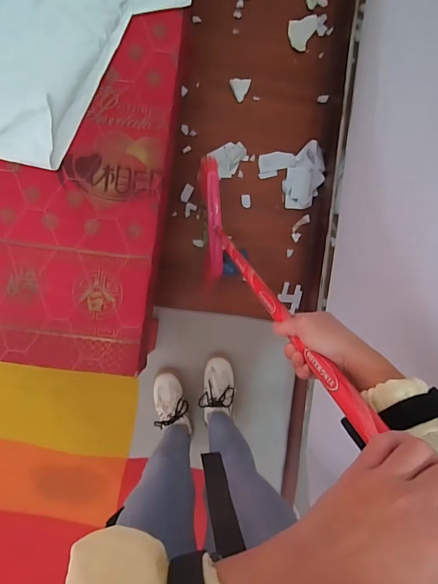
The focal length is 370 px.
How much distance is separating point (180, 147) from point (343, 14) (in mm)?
659

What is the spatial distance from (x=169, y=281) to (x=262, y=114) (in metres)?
0.609

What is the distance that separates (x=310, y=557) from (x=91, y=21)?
0.964 metres

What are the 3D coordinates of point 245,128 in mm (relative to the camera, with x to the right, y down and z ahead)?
(83, -515, 1157)

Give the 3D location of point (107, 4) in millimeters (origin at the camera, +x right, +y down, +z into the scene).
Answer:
(-235, -605, 773)

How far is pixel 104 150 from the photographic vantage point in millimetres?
799

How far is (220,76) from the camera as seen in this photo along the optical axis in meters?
1.152

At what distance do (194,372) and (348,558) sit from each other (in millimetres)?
1025

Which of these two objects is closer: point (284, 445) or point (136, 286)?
point (136, 286)

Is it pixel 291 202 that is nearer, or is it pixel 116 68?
pixel 116 68

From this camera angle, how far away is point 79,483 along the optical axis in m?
1.171

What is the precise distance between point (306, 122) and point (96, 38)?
0.653 meters

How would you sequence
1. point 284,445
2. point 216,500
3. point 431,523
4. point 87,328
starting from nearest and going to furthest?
1. point 431,523
2. point 216,500
3. point 87,328
4. point 284,445

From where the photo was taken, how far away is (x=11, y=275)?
0.776m

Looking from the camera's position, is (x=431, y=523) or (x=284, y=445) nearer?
(x=431, y=523)

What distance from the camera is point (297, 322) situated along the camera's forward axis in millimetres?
393

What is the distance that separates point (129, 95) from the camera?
80.1cm

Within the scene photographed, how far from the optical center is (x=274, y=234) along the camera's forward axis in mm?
1172

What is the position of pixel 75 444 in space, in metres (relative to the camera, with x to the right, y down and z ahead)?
(-0.468, 0.497, 1.200)

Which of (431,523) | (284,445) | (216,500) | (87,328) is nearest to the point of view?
(431,523)

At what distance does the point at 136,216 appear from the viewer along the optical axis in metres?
0.798

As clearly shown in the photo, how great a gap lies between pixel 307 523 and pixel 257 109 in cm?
118.3

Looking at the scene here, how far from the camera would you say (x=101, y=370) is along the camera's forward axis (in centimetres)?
77.6
